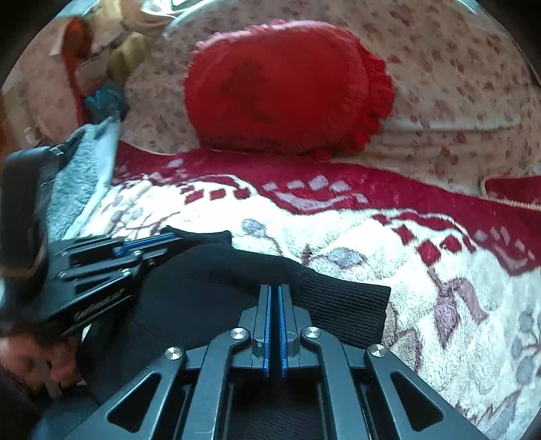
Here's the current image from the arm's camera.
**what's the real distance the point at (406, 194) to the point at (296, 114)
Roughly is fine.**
Around 21 centimetres

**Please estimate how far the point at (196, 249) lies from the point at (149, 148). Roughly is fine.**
Around 57 centimetres

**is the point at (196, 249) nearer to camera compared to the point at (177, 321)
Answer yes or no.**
No

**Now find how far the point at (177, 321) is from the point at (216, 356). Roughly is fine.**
Around 7 centimetres

